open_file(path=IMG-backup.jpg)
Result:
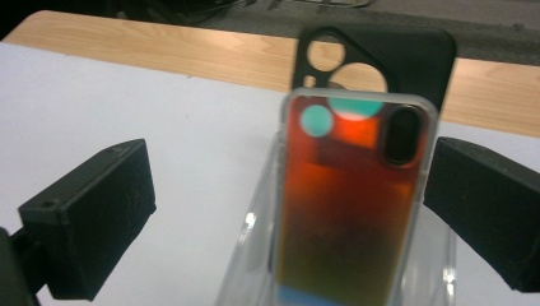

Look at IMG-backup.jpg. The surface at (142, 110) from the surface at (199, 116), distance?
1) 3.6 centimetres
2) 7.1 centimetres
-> 2
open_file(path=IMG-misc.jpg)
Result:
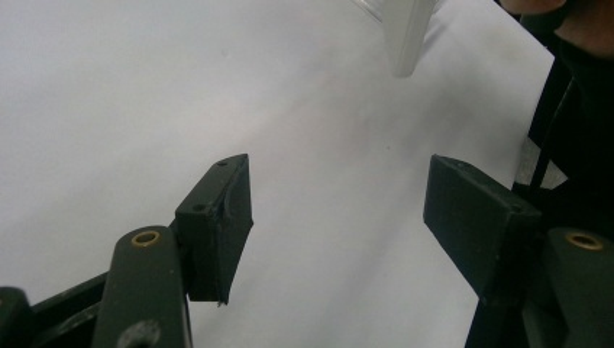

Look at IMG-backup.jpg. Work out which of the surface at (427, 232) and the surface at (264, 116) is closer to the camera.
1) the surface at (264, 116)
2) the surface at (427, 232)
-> 2
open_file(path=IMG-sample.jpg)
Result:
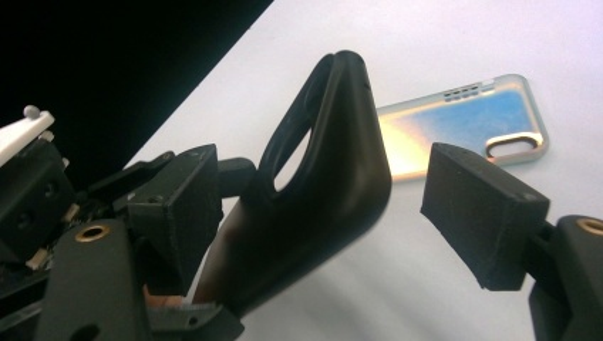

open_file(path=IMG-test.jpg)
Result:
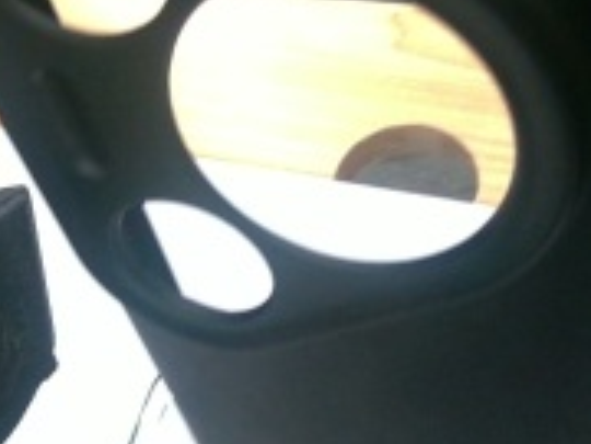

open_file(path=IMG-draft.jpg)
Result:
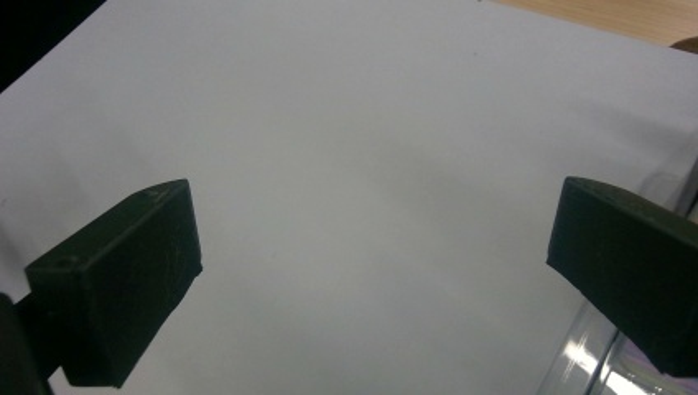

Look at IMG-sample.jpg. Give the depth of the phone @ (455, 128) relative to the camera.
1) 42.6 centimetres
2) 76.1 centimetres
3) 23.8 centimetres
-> 3
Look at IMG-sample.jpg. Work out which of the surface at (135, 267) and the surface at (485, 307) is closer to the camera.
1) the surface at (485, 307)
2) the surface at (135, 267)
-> 2
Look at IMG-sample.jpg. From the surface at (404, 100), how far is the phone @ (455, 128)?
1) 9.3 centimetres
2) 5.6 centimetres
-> 2
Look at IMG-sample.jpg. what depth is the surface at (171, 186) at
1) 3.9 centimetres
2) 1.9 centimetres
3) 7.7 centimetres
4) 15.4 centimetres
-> 3
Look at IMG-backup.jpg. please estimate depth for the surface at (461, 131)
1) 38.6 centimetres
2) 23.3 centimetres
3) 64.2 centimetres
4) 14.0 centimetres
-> 2
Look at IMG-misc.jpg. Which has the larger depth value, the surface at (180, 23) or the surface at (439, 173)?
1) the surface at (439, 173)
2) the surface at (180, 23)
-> 2
